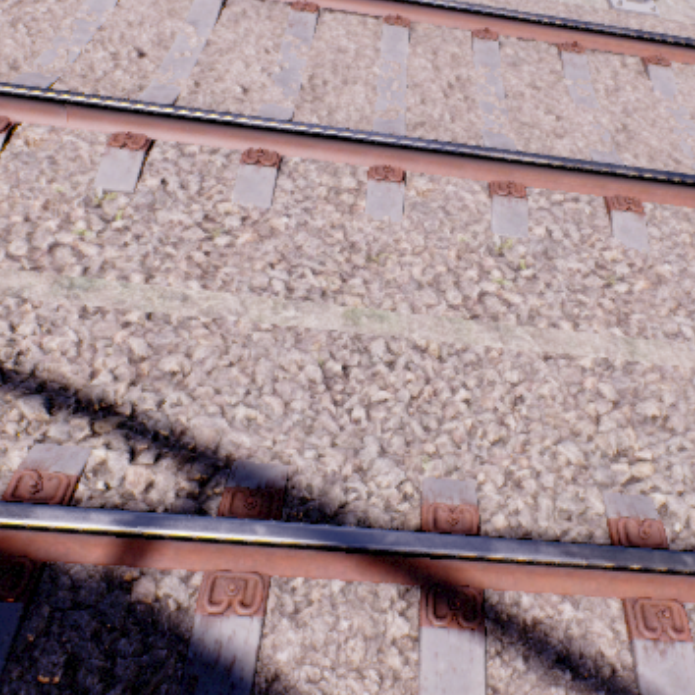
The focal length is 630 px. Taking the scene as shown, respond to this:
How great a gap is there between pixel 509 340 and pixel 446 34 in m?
3.16

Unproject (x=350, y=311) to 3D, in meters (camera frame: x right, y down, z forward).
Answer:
(0.03, -0.21, 3.42)

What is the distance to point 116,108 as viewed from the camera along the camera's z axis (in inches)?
147

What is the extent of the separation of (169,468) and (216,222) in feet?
4.96

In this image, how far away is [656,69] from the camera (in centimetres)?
495

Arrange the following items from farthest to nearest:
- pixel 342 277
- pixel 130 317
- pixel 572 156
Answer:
pixel 572 156
pixel 342 277
pixel 130 317

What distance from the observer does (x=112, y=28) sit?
4.67 metres

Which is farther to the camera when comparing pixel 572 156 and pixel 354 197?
pixel 572 156

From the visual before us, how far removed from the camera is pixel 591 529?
8.51 feet

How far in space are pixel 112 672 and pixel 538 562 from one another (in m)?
1.45

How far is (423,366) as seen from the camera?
10.3 feet

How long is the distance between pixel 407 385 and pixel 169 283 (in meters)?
1.36

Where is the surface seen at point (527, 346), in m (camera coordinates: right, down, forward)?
(0.99, -0.01, 3.35)

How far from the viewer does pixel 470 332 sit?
3381 mm

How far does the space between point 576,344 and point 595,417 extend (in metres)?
0.53

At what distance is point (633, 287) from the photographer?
354 cm

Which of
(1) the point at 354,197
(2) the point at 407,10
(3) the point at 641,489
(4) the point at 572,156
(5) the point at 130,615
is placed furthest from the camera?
(2) the point at 407,10

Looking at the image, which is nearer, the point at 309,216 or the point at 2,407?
the point at 2,407

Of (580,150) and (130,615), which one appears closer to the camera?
(130,615)

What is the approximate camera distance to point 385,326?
337 centimetres

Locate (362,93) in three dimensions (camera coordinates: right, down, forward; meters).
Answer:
(0.12, -1.87, 4.41)

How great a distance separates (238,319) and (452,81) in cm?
269

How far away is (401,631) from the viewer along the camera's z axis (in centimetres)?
237
